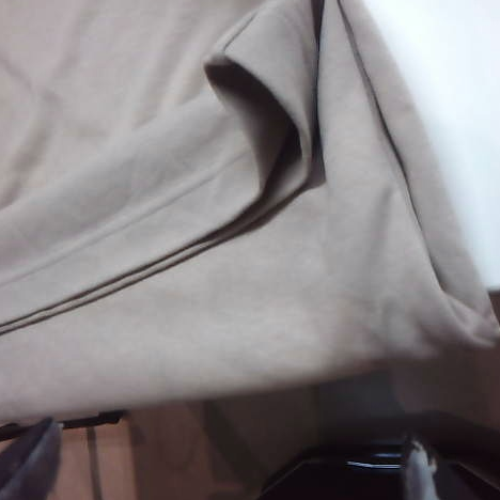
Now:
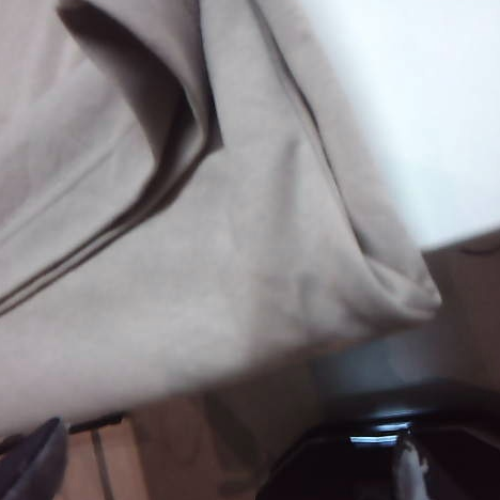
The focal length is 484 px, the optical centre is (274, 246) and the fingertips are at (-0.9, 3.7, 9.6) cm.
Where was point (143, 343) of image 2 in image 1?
[224, 343]
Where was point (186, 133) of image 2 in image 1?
[287, 170]
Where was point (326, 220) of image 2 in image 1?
[412, 257]
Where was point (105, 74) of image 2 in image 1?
[233, 118]
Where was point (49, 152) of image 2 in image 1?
[153, 170]
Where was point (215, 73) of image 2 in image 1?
[326, 128]
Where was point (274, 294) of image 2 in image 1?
[360, 313]
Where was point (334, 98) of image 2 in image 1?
[427, 160]
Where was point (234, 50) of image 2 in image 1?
[346, 112]
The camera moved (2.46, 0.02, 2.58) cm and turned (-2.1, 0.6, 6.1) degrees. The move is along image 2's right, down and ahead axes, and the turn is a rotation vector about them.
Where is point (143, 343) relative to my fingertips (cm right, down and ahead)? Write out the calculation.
Same point in image 1: (224, 343)
Lens distortion: small
Without the rotation = (224, 343) rotated by (2.1, -0.6, -6.1) degrees = (229, 330)
Shift in x = 229 - 143 = 86 px
Pixels from centre = 229 - 274 = -45 px
Depth = (focal length * move right - pixels from centre * move ahead) / shift = (484 * 2.46 - (-45) * 2.58) / 86 = (1190.64 - (-116.1)) / 86 = 1306.74 / 86 = 15.2 cm
Right of the camera = (x - centre x) * depth / focal length = (143 - 274) * 15.2 / 484 = -4.1 cm
Down from the camera = (y - centre y) * depth / focal length = (343 - 246) * 15.2 / 484 = 3.0 cm
Offset = (right, down, depth) - fingertips = (-4.1, 3.0, 15.2) - (-0.9, 3.7, 9.6) = (-3.2, -0.7, 5.6) cm
Would closing now pinch that exact spot? no
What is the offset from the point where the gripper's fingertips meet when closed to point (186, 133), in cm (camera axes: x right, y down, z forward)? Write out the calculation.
Same point in image 1: (287, 170)
Lens distortion: small
Without the rotation = (287, 170) rotated by (2.1, -0.6, -6.1) degrees = (273, 151)
Shift in x = 273 - 186 = 87 px
Pixels from centre = 273 - 274 = -1 px
Depth = (focal length * move right - pixels from centre * move ahead) / shift = (484 * 2.46 - (-1) * 2.58) / 87 = (1190.64 - (-2.58)) / 87 = 1193.22 / 87 = 13.7 cm
Right of the camera = (x - centre x) * depth / focal length = (186 - 274) * 13.7 / 484 = -2.5 cm
Down from the camera = (y - centre y) * depth / focal length = (133 - 246) * 13.7 / 484 = -3.2 cm
Offset = (right, down, depth) - fingertips = (-2.5, -3.2, 13.7) - (-0.9, 3.7, 9.6) = (-1.6, -6.9, 4.1) cm
Would closing now pinch that exact spot? no
